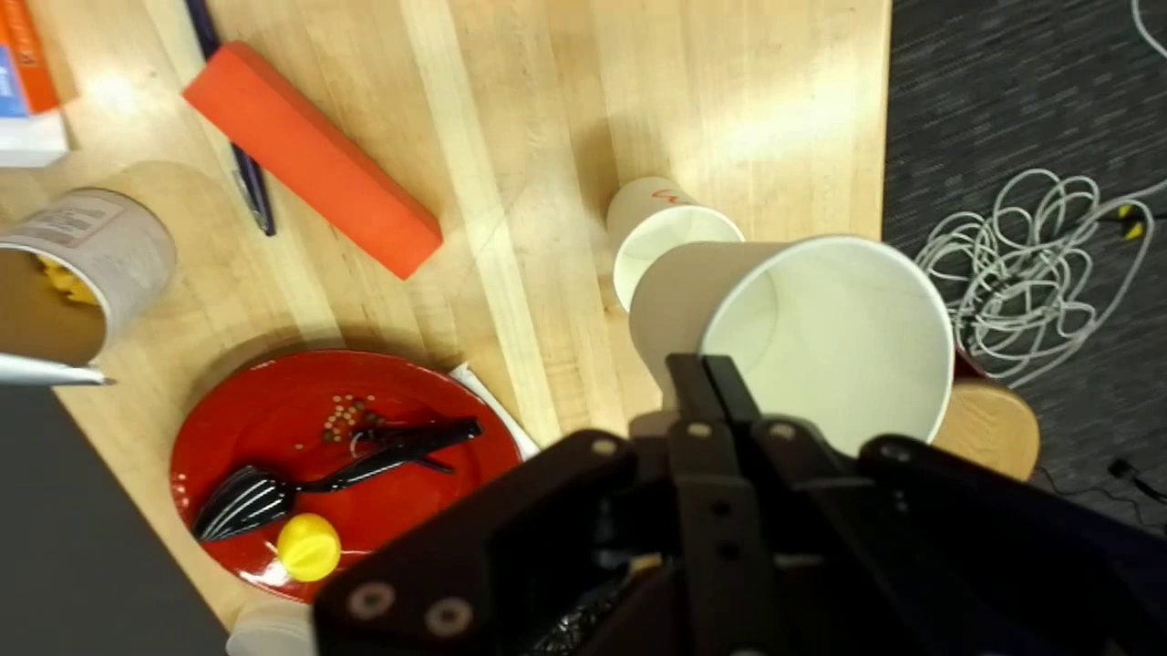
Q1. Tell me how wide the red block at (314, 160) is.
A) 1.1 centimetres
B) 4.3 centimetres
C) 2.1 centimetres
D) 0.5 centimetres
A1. B

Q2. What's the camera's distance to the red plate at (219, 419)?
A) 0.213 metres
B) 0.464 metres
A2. B

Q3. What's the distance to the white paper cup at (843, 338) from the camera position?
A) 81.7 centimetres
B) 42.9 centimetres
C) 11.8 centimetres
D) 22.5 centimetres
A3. D

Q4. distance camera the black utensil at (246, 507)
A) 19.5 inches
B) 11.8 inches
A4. A

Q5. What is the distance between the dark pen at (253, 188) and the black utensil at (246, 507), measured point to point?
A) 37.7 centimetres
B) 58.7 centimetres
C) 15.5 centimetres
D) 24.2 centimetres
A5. D

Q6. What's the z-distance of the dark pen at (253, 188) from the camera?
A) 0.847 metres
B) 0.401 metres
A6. B

